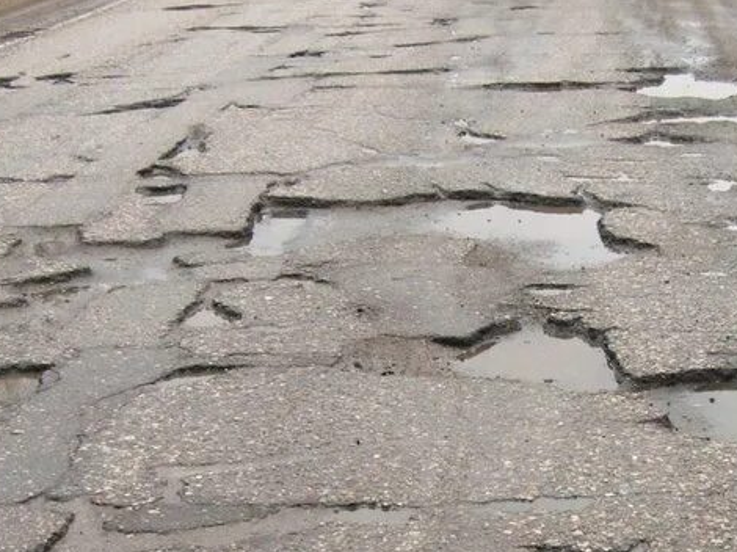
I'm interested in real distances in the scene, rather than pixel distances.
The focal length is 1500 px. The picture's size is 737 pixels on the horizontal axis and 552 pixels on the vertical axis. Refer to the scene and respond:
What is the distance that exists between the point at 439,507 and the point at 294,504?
408 mm

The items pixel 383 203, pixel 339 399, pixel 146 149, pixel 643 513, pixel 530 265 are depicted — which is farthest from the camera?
pixel 146 149

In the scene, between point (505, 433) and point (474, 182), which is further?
point (474, 182)

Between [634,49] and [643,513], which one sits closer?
[643,513]

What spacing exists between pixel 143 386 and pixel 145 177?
10.7ft

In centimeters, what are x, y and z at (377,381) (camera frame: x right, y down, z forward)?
(3, 36, 515)

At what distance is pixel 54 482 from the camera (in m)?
4.44

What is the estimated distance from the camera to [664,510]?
13.2 ft

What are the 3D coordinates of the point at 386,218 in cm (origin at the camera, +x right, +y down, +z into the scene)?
(9, -27, 732)

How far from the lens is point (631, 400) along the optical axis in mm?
4874

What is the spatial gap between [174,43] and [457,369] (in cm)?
927

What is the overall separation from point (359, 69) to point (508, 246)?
530 centimetres

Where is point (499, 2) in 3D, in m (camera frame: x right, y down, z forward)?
(1.45, -2.99, 16.67)

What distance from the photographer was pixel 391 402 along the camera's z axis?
4952 millimetres

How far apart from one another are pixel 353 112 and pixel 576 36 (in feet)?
14.2

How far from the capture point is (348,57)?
1255 cm

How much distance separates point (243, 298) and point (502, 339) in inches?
44.0

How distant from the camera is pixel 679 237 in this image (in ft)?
22.3

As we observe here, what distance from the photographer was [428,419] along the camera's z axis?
189 inches

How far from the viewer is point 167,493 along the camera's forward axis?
4.31 metres

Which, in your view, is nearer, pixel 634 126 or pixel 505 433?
pixel 505 433

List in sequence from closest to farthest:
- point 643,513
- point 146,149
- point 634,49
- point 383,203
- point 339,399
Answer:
point 643,513 → point 339,399 → point 383,203 → point 146,149 → point 634,49

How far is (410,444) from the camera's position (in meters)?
4.58
